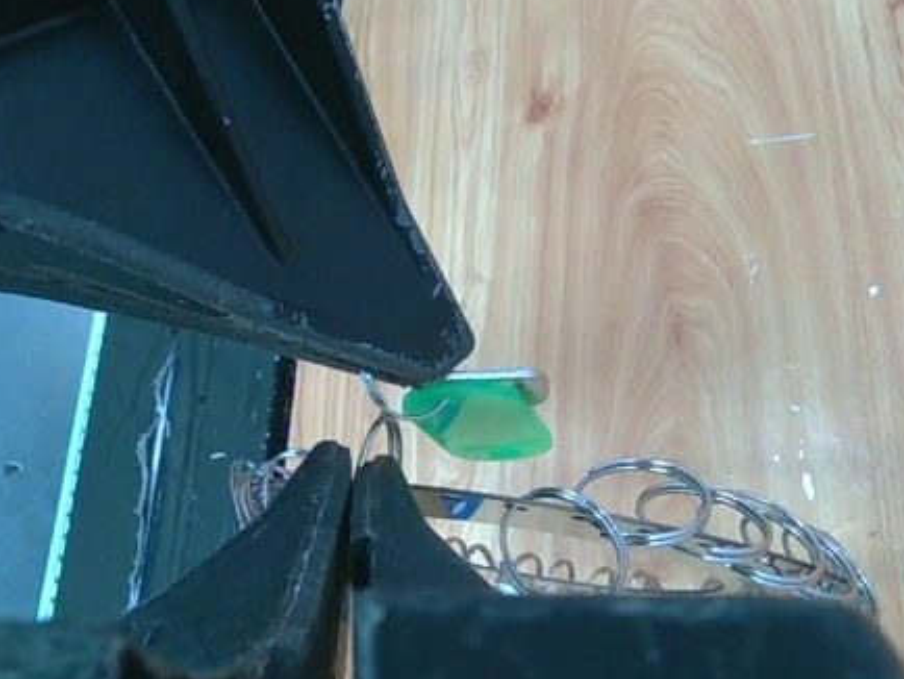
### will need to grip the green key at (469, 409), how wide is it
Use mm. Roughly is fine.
23 mm.

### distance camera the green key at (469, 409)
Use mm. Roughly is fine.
159 mm.

